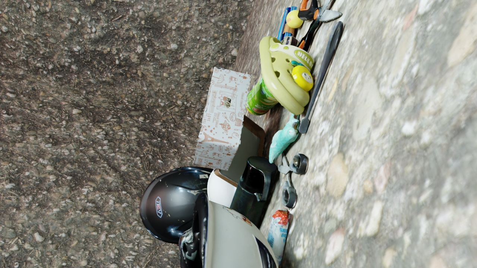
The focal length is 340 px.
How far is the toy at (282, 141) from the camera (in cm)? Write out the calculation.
Opposite edges: (299, 120), (268, 157)
Actual size across the view: about 8.7 cm
Size in pixels = sqrt((299 - 268)^2 + (157 - 120)^2) = 48 px
Depth = focal length * actual size / size in pixels = 340 * 8.7 / 48 = 61.6 cm
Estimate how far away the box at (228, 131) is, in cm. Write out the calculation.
Opposite edges: (246, 74), (223, 176)
Actual size across the view: about 22.8 cm
Size in pixels = sqrt((246 - 223)^2 + (176 - 74)^2) = 105 px
Depth = focal length * actual size / size in pixels = 340 * 22.8 / 105 = 73.8 cm
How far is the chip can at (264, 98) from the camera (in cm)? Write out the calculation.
Opposite edges: (251, 89), (267, 112)
Actual size across the view: about 6.5 cm
Size in pixels = sqrt((267 - 251)^2 + (112 - 89)^2) = 28 px
Depth = focal length * actual size / size in pixels = 340 * 6.5 / 28 = 78.9 cm
